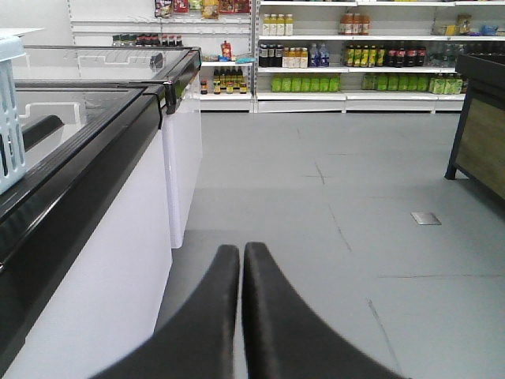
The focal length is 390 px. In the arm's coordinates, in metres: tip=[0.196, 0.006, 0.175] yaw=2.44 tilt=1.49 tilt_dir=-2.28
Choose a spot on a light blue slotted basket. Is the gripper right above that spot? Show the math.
Light blue slotted basket: at (12, 118)
Where the gripper would land: below the picture
Error right in the picture ≈ -0.229 m
Error up in the picture ≈ 0.295 m
Picture right, in the arm's axes = (cos(yaw), sin(yaw)) = (cos(2.44), sin(2.44)) = (-0.764, 0.645)
Picture up, in the arm's axes = (-sin(yaw), cos(yaw)) = (-0.645, -0.764)
Move = error right × picture right + error up × picture up = -0.229 × (-0.764, 0.645) + 0.295 × (-0.645, -0.764) = (-0.015, -0.373) m
Goal = tip + move = (0.196, 0.006) + (-0.015, -0.373) = (0.181, -0.367) m
Distance to move = √((-0.015)² + (-0.373)²) = 0.373 m
Lined up (within 0.02 m)? 0.373 ≥ 0.02, so no
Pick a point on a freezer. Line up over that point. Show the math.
Freezer: at (87, 181)
Where the gripper would land: below the picture
Error right in the picture ≈ -0.172 m
Error up in the picture ≈ 0.320 m
Picture right, in the arm's axes = (cos(yaw), sin(yaw)) = (cos(2.44), sin(2.44)) = (-0.764, 0.645)
Picture up, in the arm's axes = (-sin(yaw), cos(yaw)) = (-0.645, -0.764)
Move = error right × picture right + error up × picture up = -0.172 × (-0.764, 0.645) + 0.320 × (-0.645, -0.764) = (-0.075, -0.355) m
Goal = tip + move = (0.196, 0.006) + (-0.075, -0.355) = (0.121, -0.349) m
Distance to move = √((-0.075)² + (-0.355)²) = 0.363 m
Lined up before moving (within 0.02 m)? 0.363 ≥ 0.02, so no
